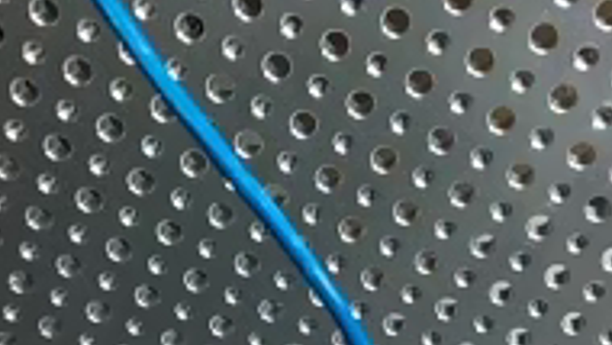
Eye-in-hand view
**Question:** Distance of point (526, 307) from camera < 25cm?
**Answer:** No

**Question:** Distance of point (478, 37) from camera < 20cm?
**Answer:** No

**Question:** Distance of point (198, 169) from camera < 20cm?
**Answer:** No

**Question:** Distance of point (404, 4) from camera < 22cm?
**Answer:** No

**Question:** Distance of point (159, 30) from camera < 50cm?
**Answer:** Yes

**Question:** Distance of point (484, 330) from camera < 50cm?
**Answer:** Yes

